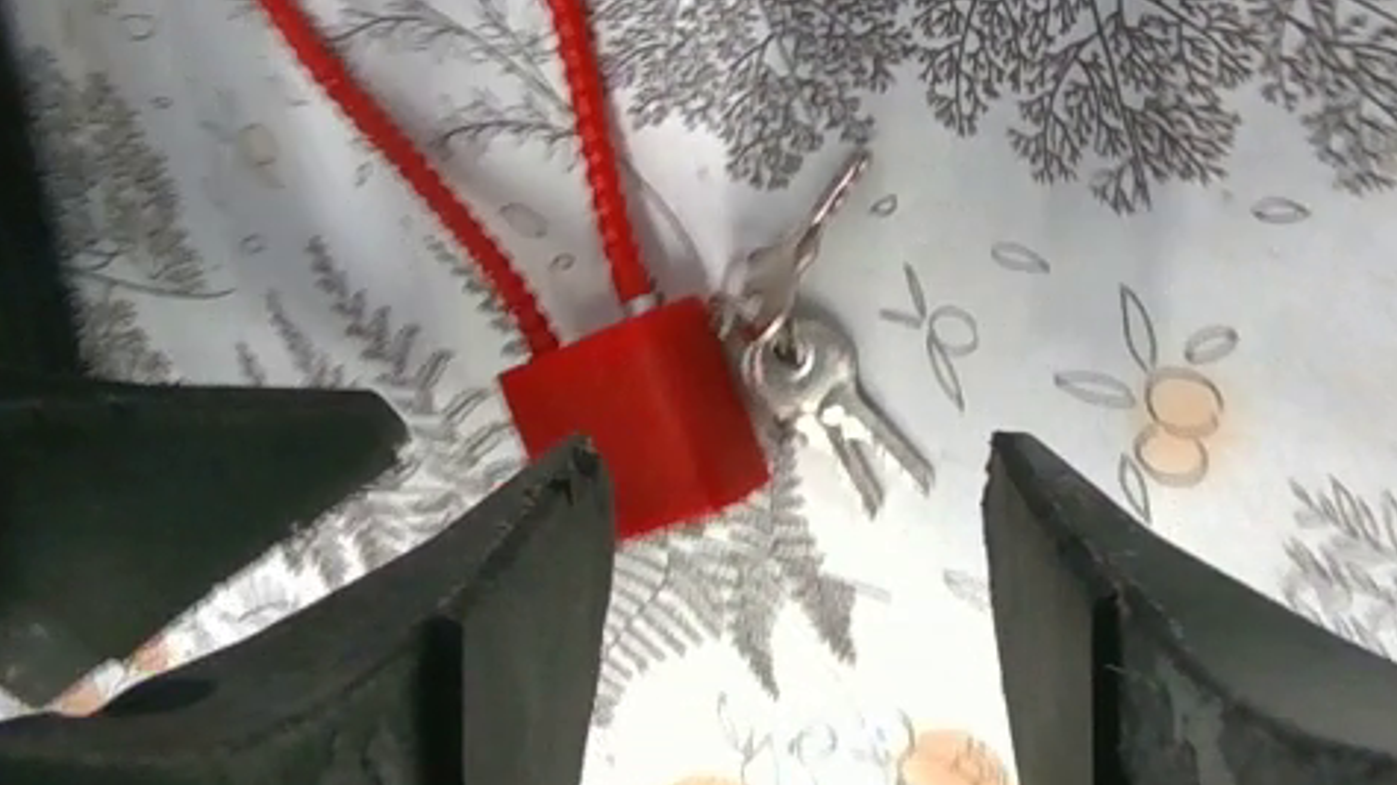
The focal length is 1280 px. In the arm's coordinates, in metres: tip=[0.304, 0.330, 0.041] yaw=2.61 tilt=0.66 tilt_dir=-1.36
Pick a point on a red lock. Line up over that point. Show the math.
Red lock: pixel (630, 389)
Where the gripper would land: (916, 351)
Offset right in the image ~ -0.035 m
Offset up in the image ~ -0.006 m
Image right, in the arm's axes = (cos(yaw), sin(yaw)) = (cos(2.61), sin(2.61)) = (-0.862, 0.507)
Image up, in the arm's axes = (-sin(yaw), cos(yaw)) = (-0.507, -0.862)
Move = offset right * image right + offset up * image up = -0.035 * (-0.862, 0.507) + (-0.006) * (-0.507, -0.862) = (0.033, -0.013) m
Target = tip + move = (0.304, 0.330) + (0.033, -0.013) = (0.337, 0.317) m
Length of the move = sqrt(0.033**2 + (-0.013)**2) = 0.035 m
Lined up already (within 0.02 m)? 0.035 >= 0.02, so no
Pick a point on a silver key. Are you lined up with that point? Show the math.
Silver key: pixel (804, 368)
Where the gripper would land: (916, 351)
Offset right in the image ~ -0.017 m
Offset up in the image ~ -0.007 m
Image right, in the arm's axes = (cos(yaw), sin(yaw)) = (cos(2.61), sin(2.61)) = (-0.862, 0.507)
Image up, in the arm's axes = (-sin(yaw), cos(yaw)) = (-0.507, -0.862)
Move = offset right * image right + offset up * image up = -0.017 * (-0.862, 0.507) + (-0.007) * (-0.507, -0.862) = (0.018, -0.003) m
Target = tip + move = (0.304, 0.330) + (0.018, -0.003) = (0.322, 0.327) m
Length of the move = sqrt(0.018**2 + (-0.003)**2) = 0.018 m
Lined up (within 0.02 m)? 0.018 < 0.02, so yes
